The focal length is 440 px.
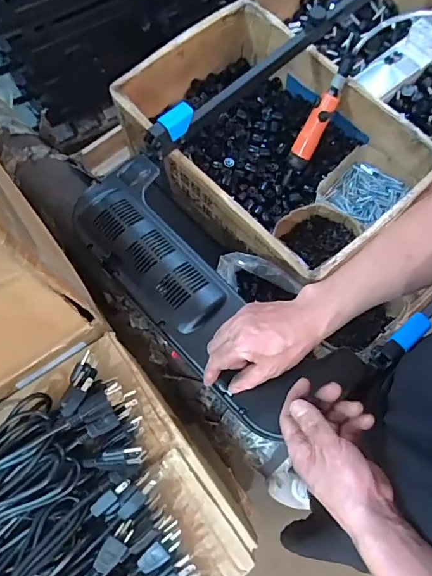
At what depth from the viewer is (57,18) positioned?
4.926 ft

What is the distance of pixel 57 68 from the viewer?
1.628 m

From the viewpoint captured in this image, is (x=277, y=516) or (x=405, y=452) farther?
(x=277, y=516)

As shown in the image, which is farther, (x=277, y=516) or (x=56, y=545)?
(x=277, y=516)

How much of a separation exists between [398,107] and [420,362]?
712mm

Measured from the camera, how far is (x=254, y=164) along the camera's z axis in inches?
36.22

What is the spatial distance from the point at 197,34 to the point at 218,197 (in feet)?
1.180

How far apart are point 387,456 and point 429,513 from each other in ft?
0.243

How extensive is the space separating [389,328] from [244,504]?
1.279 ft

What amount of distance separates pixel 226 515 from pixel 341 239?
53.3 centimetres

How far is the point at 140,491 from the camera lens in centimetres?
48.0

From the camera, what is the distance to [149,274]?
617mm

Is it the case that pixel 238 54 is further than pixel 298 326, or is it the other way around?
pixel 238 54

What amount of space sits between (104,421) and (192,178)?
440mm

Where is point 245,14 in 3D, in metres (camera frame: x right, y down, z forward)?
(0.058, -0.521, 0.915)

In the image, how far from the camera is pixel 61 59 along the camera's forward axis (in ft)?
5.298

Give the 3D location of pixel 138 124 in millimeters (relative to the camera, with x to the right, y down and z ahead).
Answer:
(-137, -280, 813)

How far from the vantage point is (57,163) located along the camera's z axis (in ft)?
2.556

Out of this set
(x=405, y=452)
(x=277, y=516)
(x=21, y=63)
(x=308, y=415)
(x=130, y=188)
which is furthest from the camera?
(x=21, y=63)

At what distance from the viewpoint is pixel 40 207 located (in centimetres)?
72.0

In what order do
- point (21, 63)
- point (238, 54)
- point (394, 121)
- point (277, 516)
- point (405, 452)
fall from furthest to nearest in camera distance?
point (21, 63), point (277, 516), point (238, 54), point (394, 121), point (405, 452)

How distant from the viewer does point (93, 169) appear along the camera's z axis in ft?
3.332

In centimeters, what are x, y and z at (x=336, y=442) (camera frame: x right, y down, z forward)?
(12.0, 15.7, 41.9)
